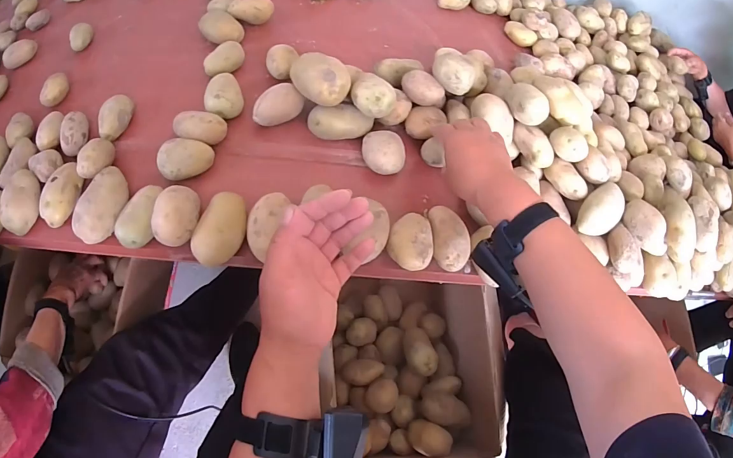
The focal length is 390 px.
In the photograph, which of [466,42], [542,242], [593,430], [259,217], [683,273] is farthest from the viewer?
[466,42]

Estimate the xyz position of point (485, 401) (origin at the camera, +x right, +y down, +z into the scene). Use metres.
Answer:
(0.200, 0.291, 0.596)

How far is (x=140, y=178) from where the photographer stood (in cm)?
45.4

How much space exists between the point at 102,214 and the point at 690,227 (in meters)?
0.80

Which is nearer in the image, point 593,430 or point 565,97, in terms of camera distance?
point 593,430

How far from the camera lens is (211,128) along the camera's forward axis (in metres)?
0.46

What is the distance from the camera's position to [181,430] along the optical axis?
0.68m

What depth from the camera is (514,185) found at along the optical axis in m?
0.36

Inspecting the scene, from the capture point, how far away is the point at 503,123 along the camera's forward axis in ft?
1.63

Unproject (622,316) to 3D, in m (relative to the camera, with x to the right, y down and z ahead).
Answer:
(0.205, 0.066, 0.260)

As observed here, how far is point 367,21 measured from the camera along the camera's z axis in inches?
25.50

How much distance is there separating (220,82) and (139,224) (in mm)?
220

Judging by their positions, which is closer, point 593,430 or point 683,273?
point 593,430

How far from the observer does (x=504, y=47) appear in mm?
692

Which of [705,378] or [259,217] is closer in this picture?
[259,217]

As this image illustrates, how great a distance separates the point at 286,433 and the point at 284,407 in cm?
2.1

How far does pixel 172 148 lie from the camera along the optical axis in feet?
1.43

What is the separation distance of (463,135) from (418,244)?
0.14 m

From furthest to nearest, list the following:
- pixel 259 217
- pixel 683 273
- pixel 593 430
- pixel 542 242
1. pixel 683 273
2. pixel 259 217
3. pixel 542 242
4. pixel 593 430

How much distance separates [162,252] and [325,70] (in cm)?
29.3

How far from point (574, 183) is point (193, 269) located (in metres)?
0.83

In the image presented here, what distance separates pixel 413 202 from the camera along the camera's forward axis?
0.52 m

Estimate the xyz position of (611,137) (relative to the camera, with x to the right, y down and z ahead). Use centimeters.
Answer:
(41.1, -16.6, 56.0)
